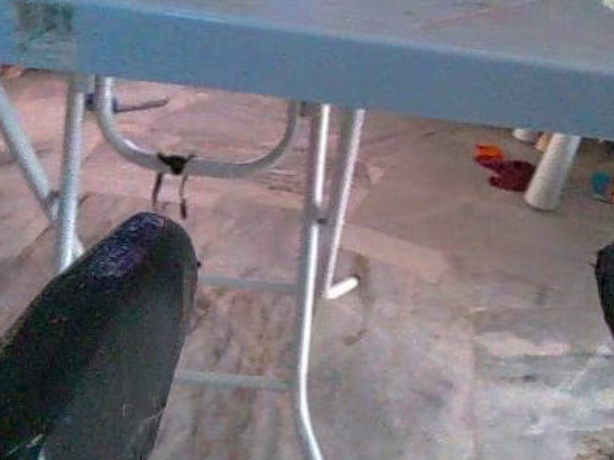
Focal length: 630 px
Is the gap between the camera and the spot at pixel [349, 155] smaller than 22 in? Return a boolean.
false
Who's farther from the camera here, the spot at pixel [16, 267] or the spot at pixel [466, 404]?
the spot at pixel [16, 267]
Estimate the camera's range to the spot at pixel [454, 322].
47.7 in
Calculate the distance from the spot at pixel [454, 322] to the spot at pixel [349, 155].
22.2 in
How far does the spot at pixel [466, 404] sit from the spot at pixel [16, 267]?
34.8 in
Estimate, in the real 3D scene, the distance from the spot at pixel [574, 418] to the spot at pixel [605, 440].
2.2 in
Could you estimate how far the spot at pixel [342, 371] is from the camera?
42.6 in
